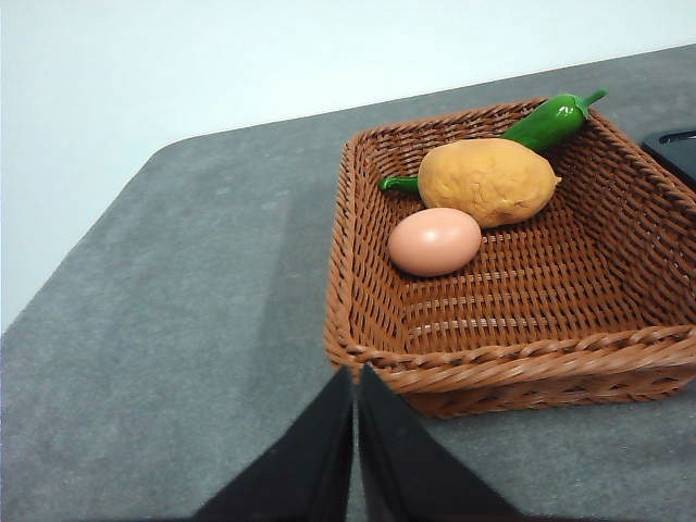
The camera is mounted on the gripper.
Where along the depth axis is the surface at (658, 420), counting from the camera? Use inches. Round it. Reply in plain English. In this image, the depth of the surface at (658, 420) is roughly 9 in.
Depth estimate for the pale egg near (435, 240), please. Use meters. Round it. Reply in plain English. The pale egg near (435, 240) lies at roughly 0.30 m from the camera.
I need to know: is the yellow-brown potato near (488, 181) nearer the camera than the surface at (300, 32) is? Yes.
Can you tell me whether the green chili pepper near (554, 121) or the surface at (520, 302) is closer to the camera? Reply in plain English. Between the green chili pepper near (554, 121) and the surface at (520, 302), the one that comes first in depth is the surface at (520, 302).
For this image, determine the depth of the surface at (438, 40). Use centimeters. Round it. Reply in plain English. The camera sees the surface at (438, 40) at a depth of 66 cm.
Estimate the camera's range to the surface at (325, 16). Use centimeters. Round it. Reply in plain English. Looking through the camera, the surface at (325, 16) is about 64 cm away.
